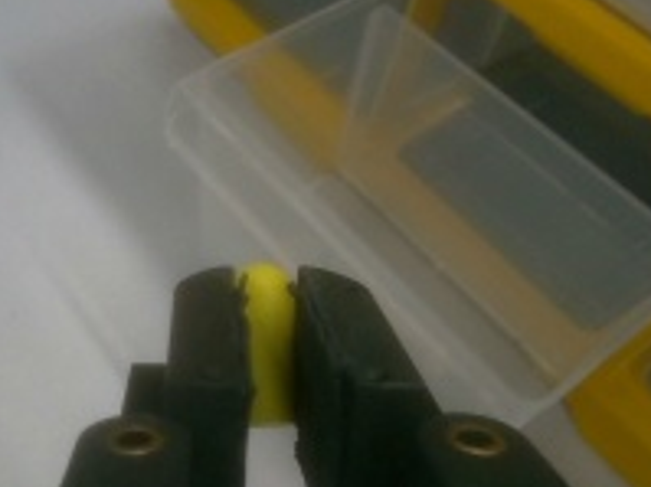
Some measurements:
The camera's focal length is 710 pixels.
**Question:** From the camera, how far is the spot at (551, 184)?
1. 5.9 cm
2. 21.1 cm
3. 11.2 cm
**Answer:** 2

**Question:** Of the spot at (145, 263) and the spot at (492, 116), which has the smaller depth?
1. the spot at (492, 116)
2. the spot at (145, 263)
**Answer:** 1

**Question:** Looking at this photo, what's the depth of the spot at (276, 135)?
1. 23.5 cm
2. 11.5 cm
**Answer:** 1

**Question:** Next: the spot at (404, 272) or the spot at (649, 204), which is closer to the camera?
1. the spot at (404, 272)
2. the spot at (649, 204)
**Answer:** 2

**Question:** does the spot at (125, 34) sit further than 70 cm away from the lens
1. Yes
2. No
**Answer:** 2

